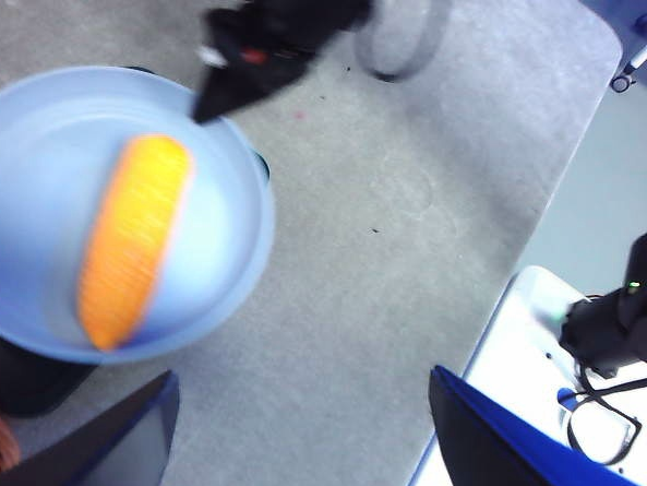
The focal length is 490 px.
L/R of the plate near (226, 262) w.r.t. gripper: Left.
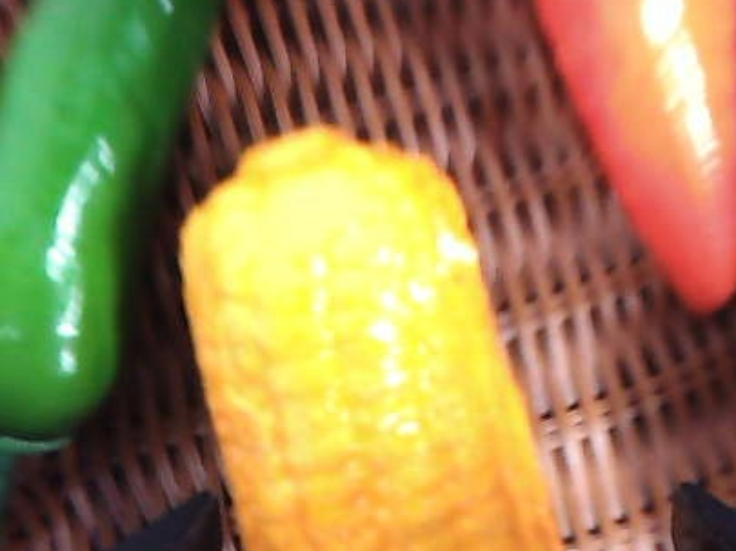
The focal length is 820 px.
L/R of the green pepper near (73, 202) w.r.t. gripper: Left.
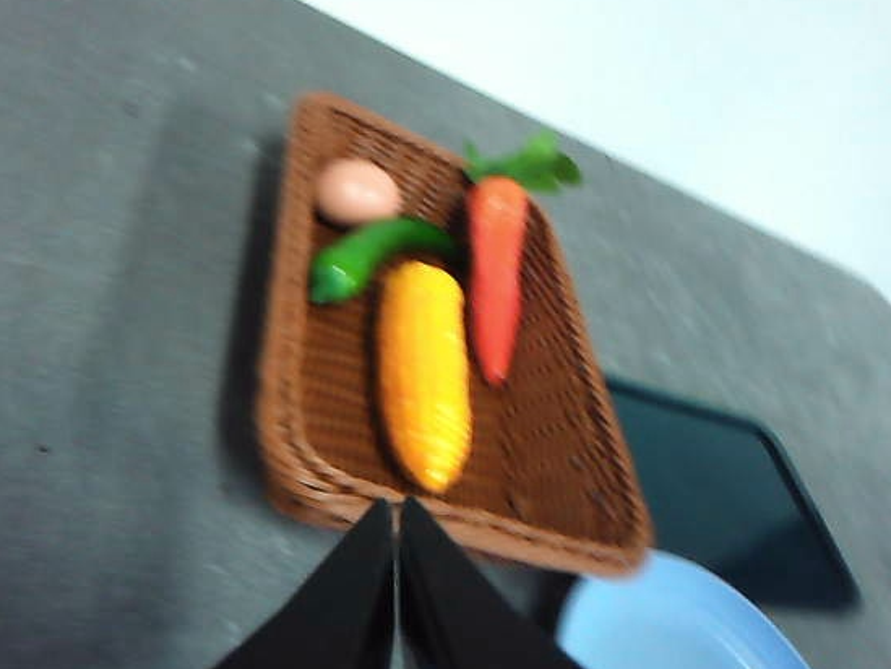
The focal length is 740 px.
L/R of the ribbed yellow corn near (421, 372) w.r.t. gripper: Right.
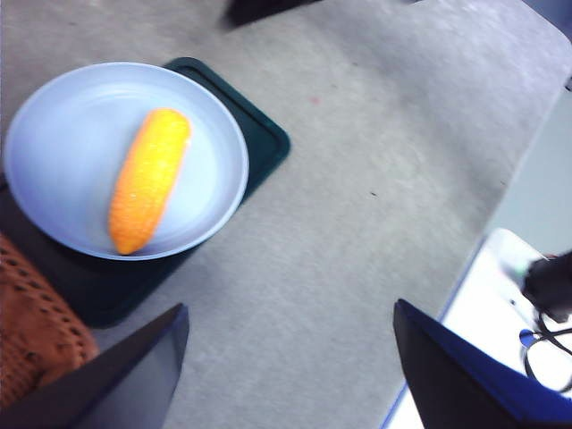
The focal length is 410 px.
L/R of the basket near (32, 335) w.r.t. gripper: Left.
